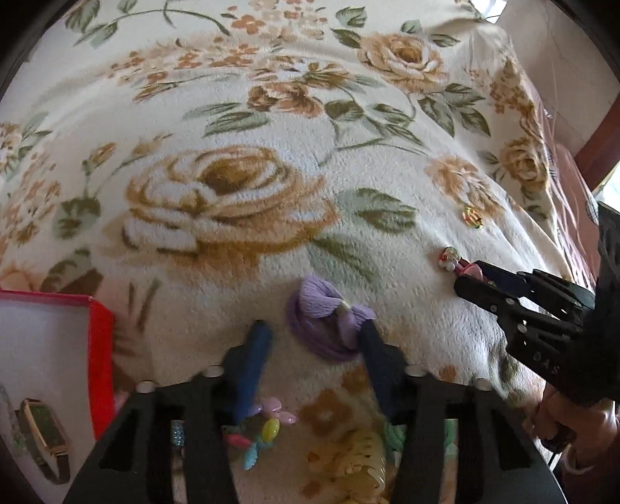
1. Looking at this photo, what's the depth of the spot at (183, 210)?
4.8 inches
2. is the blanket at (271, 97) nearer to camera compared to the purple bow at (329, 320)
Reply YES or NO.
NO
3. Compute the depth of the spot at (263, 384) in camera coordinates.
3.8 inches
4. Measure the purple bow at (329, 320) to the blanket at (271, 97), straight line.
8.9 inches
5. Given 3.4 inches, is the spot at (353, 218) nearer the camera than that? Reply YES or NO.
NO
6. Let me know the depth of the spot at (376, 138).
8.3 inches
